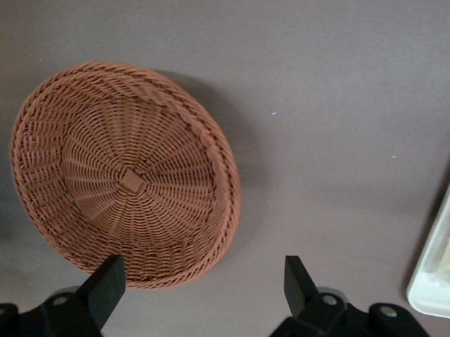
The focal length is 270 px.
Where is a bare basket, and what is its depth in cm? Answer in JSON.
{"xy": [124, 186], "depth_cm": 36.8}
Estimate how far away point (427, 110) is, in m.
0.300
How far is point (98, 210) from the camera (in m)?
0.390
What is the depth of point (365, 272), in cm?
38.0
